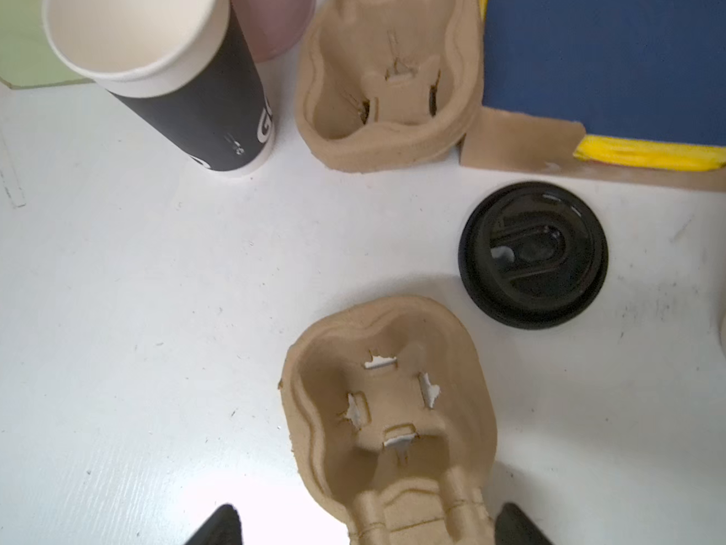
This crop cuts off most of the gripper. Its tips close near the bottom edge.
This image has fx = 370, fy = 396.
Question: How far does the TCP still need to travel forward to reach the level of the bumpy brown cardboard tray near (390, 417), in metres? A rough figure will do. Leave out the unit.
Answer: 0.12

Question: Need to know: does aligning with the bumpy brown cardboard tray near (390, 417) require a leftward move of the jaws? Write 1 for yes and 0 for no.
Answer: 0

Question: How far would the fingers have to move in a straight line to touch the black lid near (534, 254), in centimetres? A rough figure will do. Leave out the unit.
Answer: 18

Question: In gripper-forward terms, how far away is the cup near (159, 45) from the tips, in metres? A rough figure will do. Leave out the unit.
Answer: 0.14

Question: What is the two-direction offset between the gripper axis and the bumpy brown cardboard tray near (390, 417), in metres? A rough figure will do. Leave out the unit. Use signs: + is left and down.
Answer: -0.02, 0.07

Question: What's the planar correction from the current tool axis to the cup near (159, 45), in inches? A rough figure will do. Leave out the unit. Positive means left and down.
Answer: 4, -4

